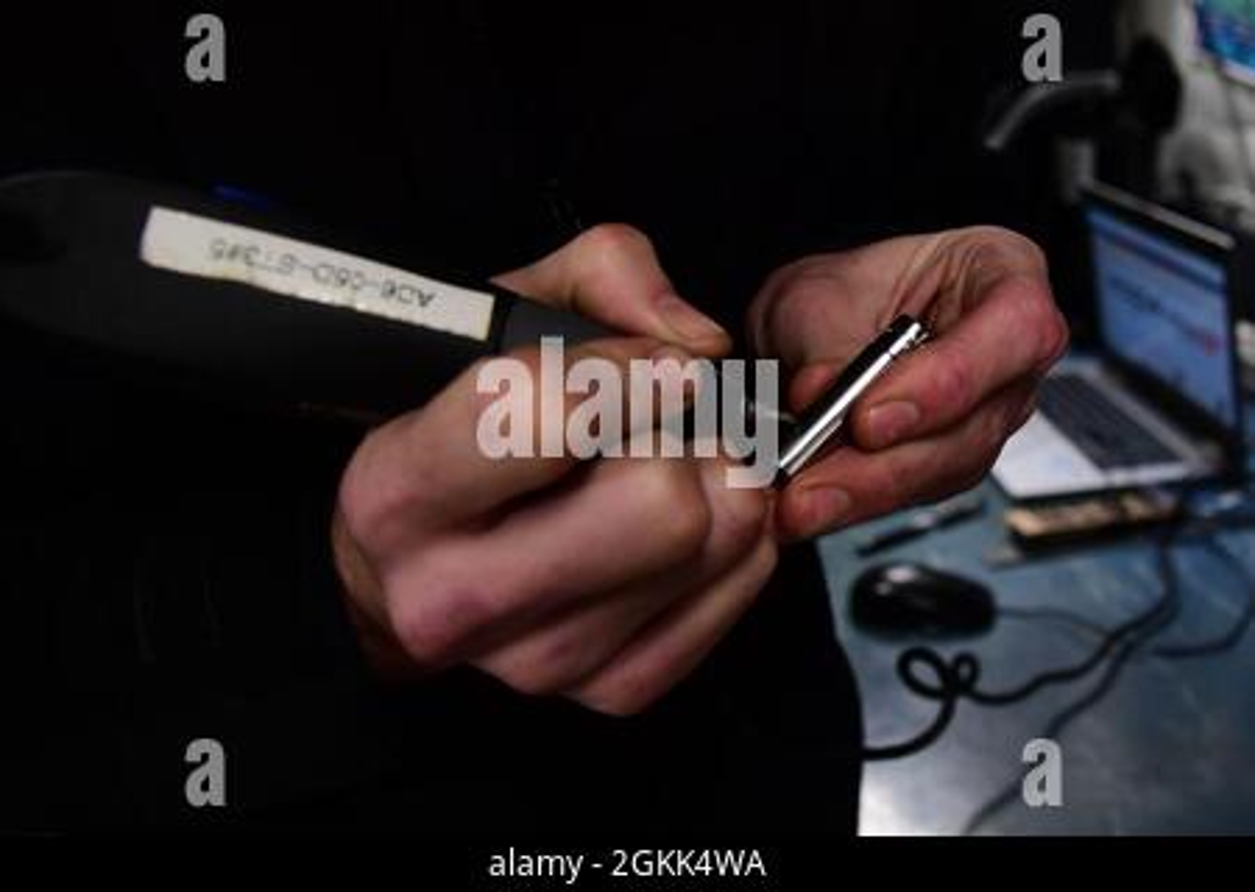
**Question:** How far off is the laptop keyboard from whoever took this picture?
**Answer:** Approximately 4.9 feet

